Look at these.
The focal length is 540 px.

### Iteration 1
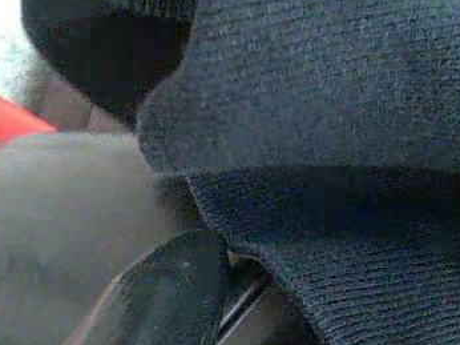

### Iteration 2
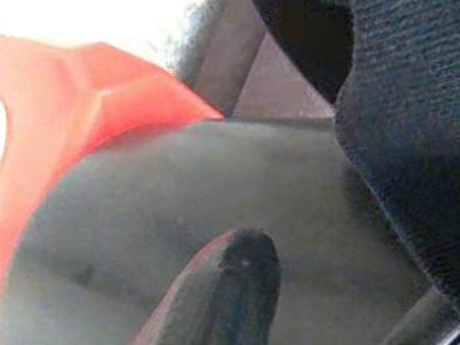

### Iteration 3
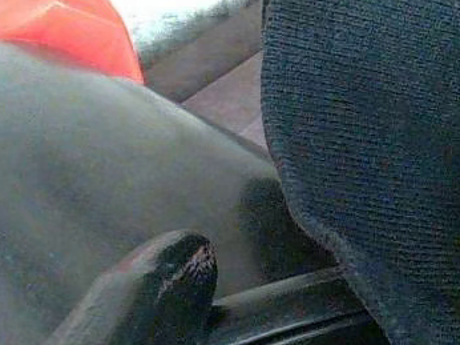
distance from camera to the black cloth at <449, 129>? About 0.09 metres.
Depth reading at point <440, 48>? About 0.09 metres.
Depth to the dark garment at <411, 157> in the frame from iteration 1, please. About 0.08 metres.
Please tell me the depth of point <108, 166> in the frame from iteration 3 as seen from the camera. About 0.15 metres.
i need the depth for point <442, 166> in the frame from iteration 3 About 0.10 metres.
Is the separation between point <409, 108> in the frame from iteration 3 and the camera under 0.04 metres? Nope.
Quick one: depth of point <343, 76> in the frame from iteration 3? About 0.10 metres.
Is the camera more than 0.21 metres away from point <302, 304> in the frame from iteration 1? Nope.
